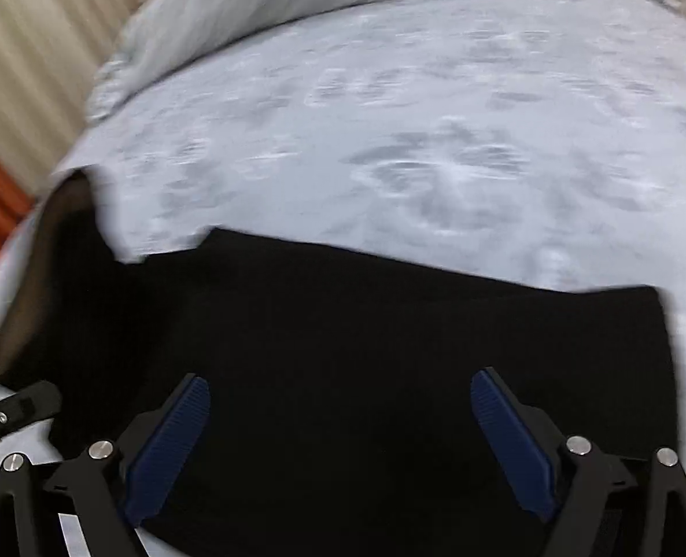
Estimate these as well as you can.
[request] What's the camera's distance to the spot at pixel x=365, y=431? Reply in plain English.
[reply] That's 0.176 m.
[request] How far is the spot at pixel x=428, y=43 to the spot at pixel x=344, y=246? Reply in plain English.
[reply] Around 0.382 m.
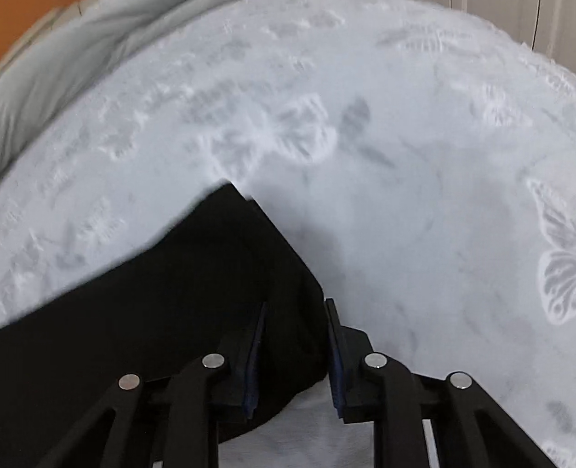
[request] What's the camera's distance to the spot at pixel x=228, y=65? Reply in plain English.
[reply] That's 0.314 m.
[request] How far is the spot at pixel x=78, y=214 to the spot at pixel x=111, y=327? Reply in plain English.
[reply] Around 0.163 m.
